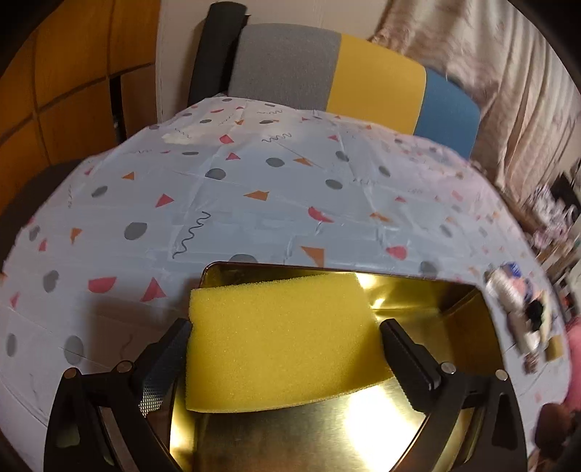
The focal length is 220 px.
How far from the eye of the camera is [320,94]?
671 millimetres

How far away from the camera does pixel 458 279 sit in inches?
9.95

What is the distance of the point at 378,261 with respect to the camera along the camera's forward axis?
23.9 cm

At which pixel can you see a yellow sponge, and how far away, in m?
(280, 338), 0.103 m

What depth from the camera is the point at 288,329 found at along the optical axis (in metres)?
0.106

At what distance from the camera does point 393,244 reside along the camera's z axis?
0.866ft

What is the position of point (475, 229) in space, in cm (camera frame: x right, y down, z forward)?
(44.6, -5.7, 38.0)

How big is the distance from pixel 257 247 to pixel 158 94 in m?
1.269

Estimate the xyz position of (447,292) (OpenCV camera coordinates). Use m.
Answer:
(0.168, 0.040, 0.184)

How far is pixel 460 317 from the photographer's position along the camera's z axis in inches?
7.57

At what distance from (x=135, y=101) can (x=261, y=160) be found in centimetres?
93.5

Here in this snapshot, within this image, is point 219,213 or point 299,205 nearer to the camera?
point 219,213

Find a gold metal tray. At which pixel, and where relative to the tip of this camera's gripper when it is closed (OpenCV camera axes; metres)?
[381,423], offset (0.080, 0.106, 0.001)

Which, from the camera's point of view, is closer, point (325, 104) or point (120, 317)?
point (120, 317)

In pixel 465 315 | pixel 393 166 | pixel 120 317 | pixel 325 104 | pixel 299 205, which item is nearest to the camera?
pixel 120 317

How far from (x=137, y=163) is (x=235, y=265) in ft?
1.050

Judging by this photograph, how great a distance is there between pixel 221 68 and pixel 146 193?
0.788m

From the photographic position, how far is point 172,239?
21.8 cm

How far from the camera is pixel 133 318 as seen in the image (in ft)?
0.520
